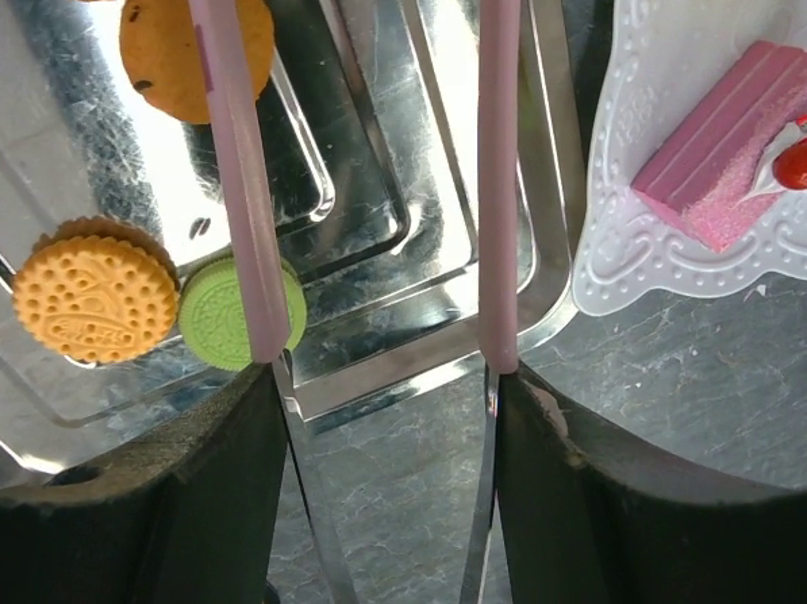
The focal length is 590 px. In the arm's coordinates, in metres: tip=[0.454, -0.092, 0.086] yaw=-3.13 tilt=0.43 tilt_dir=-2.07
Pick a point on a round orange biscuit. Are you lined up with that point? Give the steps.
Round orange biscuit: pixel (96, 293)
Spot straight below the gripper: (344, 239)
Offset right in the picture: about -0.081 m
Offset up in the picture: about -0.005 m
Picture right, in the arm's axes = (cos(yaw), sin(yaw)) = (cos(-3.13), sin(-3.13)) = (-1.000, -0.012)
Picture up, in the arm's axes = (-sin(yaw), cos(yaw)) = (0.012, -1.000)
Move = offset right * picture right + offset up * picture up = -0.081 * (-1.000, -0.012) + (-0.005) * (0.012, -1.000) = (0.081, 0.006) m
Target = tip + move = (0.454, -0.092) + (0.081, 0.006) = (0.535, -0.086) m
Length of the move = sqrt(0.081^2 + 0.006^2) = 0.081 m
Lined up (within 0.02 m)? 0.081 >= 0.02, so no
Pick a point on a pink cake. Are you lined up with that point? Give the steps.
Pink cake: pixel (784, 83)
Spot straight below the gripper: (344, 239)
Offset right in the picture: about 0.140 m
Offset up in the picture: about 0.053 m
Picture right, in the arm's axes = (cos(yaw), sin(yaw)) = (cos(-3.13), sin(-3.13)) = (-1.000, -0.012)
Picture up, in the arm's axes = (-sin(yaw), cos(yaw)) = (0.012, -1.000)
Move = offset right * picture right + offset up * picture up = 0.140 * (-1.000, -0.012) + 0.053 * (0.012, -1.000) = (-0.139, -0.055) m
Target = tip + move = (0.454, -0.092) + (-0.139, -0.055) = (0.315, -0.147) m
Length of the move = sqrt((-0.139)^2 + (-0.055)^2) = 0.149 m
Lined up (within 0.02 m)? 0.149 >= 0.02, so no
